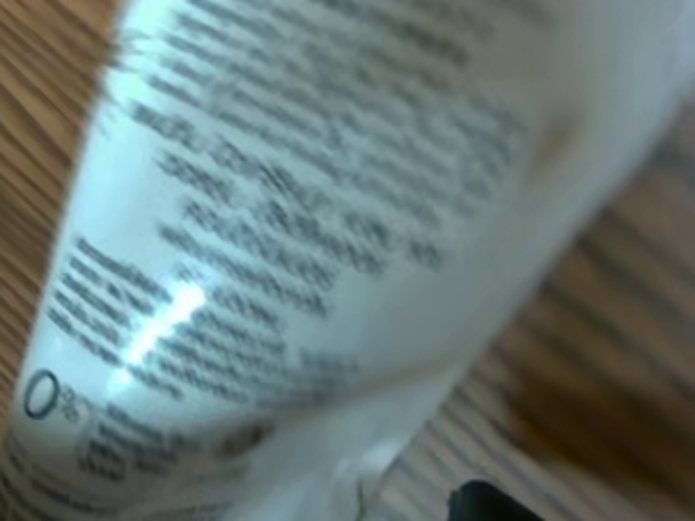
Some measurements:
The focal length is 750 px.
Checking: how far is the surface at (473,411) from my camera right now? (Unit: cm) Reply in plain English.
From where the picture was taken, the surface at (473,411) is about 11.5 centimeters away.
Does the surface at (276,99) appear deeper in the image than the surface at (30,35)? Reply YES or NO.
NO
How long would a straight line from the surface at (30,35) to the surface at (214,359) be? (Unit: cm) Reply in plain English.
Between the surface at (30,35) and the surface at (214,359), the distance is 7.7 centimeters.
